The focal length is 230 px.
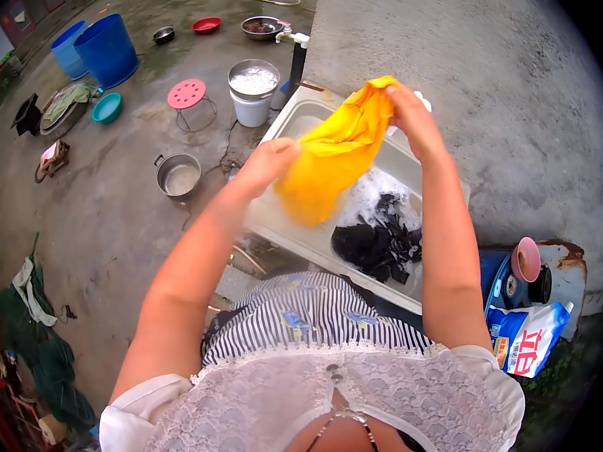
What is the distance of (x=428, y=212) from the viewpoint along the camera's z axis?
327 millimetres

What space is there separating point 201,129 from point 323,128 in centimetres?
173.6

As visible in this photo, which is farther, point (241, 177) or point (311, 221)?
point (311, 221)

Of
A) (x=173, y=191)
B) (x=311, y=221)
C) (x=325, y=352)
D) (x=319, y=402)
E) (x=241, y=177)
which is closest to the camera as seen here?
(x=319, y=402)

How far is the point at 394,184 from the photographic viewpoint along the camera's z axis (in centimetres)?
93.9

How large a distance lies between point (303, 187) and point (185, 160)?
4.946 ft

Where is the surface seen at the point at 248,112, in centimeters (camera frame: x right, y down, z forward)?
(-39.5, -88.4, 161.3)

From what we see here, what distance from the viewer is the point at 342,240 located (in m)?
0.812

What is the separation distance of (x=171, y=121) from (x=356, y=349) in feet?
7.380

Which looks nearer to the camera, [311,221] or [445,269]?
[445,269]

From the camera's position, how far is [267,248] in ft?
5.028

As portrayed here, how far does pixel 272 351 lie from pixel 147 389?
0.449ft

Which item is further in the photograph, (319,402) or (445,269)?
(445,269)

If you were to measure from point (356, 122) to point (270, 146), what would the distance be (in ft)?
0.542

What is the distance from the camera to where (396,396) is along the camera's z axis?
16.5 centimetres

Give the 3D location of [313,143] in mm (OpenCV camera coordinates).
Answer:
(24, -153, 413)

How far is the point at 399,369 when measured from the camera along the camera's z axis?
19.1 cm

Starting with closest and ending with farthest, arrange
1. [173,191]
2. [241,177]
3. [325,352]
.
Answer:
[325,352] < [241,177] < [173,191]

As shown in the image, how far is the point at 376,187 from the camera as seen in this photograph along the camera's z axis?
90.8 cm

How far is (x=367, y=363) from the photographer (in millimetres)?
206

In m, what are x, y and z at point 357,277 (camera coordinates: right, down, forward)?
(0.158, 0.143, 0.631)

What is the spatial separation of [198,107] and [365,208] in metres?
1.828

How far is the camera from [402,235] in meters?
0.859
